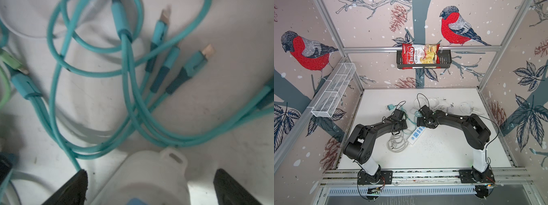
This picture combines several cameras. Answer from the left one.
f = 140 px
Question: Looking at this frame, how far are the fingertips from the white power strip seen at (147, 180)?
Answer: That's about 1.6 centimeters.

